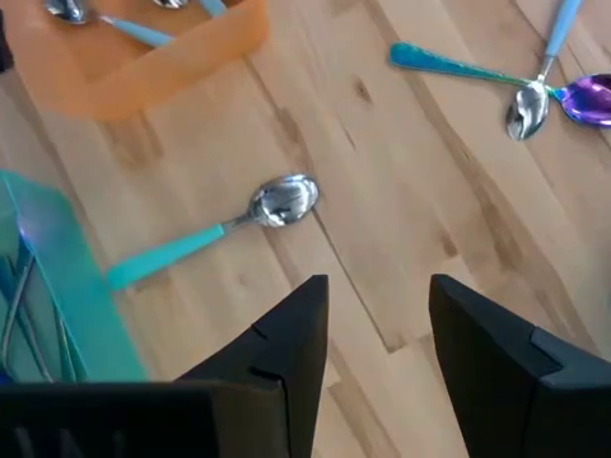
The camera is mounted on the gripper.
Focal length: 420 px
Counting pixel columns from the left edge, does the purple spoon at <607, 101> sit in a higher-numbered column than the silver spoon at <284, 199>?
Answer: Yes.
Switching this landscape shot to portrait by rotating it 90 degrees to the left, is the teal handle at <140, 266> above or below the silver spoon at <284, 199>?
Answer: Below.
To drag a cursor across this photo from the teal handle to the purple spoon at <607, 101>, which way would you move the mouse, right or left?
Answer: Right.
